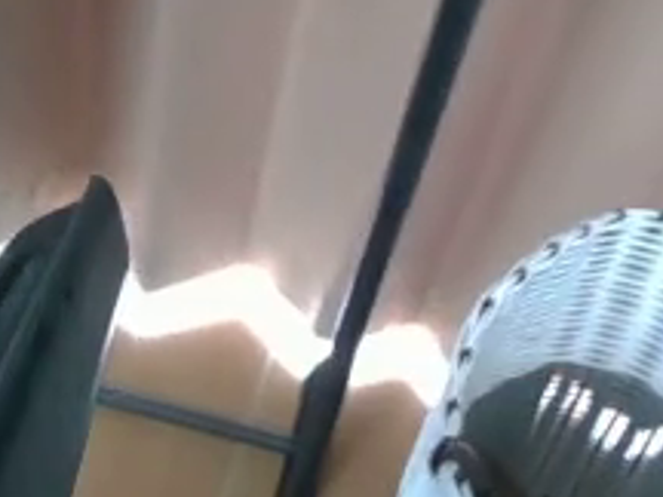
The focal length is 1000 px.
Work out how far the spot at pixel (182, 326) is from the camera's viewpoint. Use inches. around 40.3 inches
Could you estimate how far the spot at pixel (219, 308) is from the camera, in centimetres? around 104.5 centimetres
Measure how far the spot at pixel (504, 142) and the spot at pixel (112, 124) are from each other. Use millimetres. around 362 millimetres
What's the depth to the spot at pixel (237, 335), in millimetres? around 1029 millimetres
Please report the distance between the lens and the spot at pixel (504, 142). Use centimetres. around 89.2 centimetres
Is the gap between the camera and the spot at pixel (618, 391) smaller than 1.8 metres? yes
